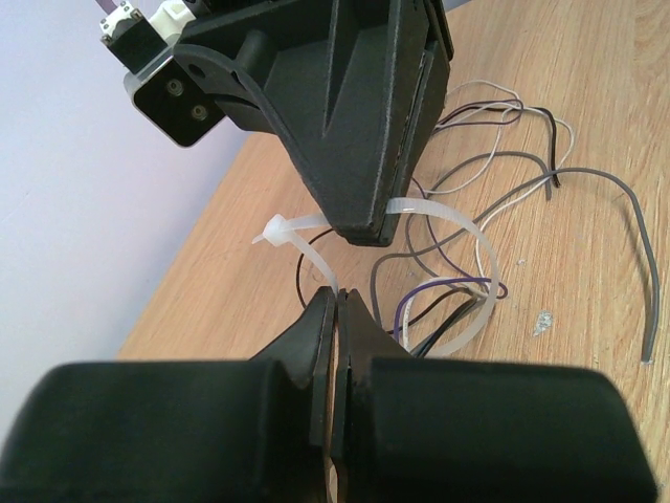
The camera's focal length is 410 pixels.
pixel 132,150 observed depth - 61 cm.
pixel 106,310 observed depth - 59 cm.
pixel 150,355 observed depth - 50 cm.
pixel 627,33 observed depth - 33 cm.
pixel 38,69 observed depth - 52 cm.
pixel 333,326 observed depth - 10 cm.
